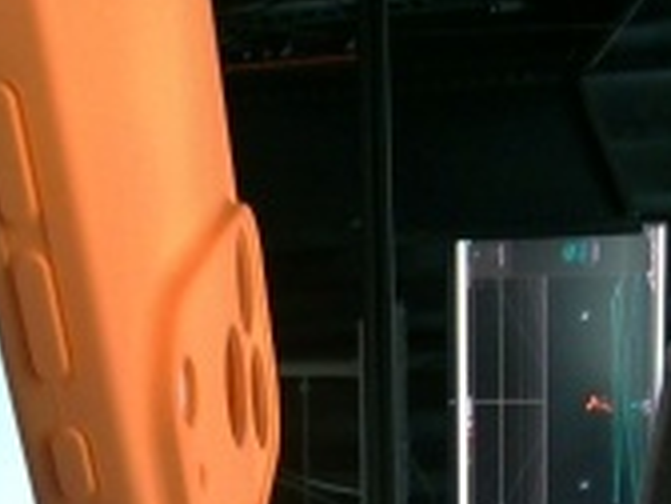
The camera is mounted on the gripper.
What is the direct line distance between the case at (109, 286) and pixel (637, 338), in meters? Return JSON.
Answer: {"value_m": 1.422}
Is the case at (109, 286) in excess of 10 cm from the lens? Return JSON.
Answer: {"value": false}
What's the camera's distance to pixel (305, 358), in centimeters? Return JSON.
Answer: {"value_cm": 158.1}
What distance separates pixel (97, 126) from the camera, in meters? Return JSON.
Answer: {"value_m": 0.067}
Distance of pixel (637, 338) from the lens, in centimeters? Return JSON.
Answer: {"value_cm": 140.6}
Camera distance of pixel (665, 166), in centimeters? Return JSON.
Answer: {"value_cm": 166.6}
